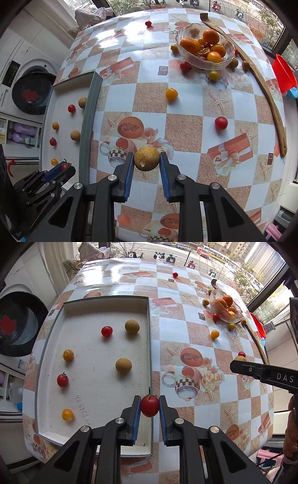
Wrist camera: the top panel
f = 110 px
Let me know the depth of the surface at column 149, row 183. 0.184 m
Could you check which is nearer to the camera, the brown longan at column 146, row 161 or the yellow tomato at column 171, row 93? The brown longan
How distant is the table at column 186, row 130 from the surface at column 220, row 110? 0.075 m
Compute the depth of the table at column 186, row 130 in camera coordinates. 0.185 m
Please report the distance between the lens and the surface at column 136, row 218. 0.175 m
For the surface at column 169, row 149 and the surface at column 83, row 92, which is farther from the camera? The surface at column 83, row 92
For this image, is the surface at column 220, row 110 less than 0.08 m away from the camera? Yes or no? No
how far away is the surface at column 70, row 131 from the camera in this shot 0.247 m
